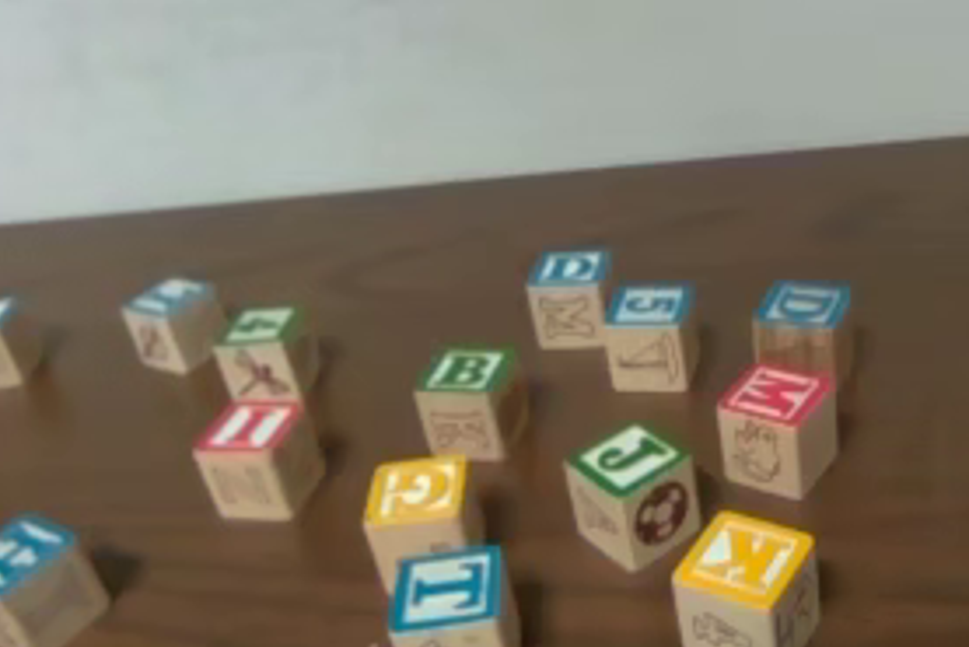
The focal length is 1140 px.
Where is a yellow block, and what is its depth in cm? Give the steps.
Location: (750, 554)
Endpoints: (693, 544), (793, 575)
Apparent size = sqrt((793 - 693)^2 + (575 - 544)^2) = 105 px
Physical size: about 3.0 cm
Depth = focal length * physical size / apparent size = 1140 * 3.0 / 105 = 32.6 cm
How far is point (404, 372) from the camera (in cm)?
47.5
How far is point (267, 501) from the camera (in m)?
0.395
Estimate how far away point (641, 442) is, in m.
0.360
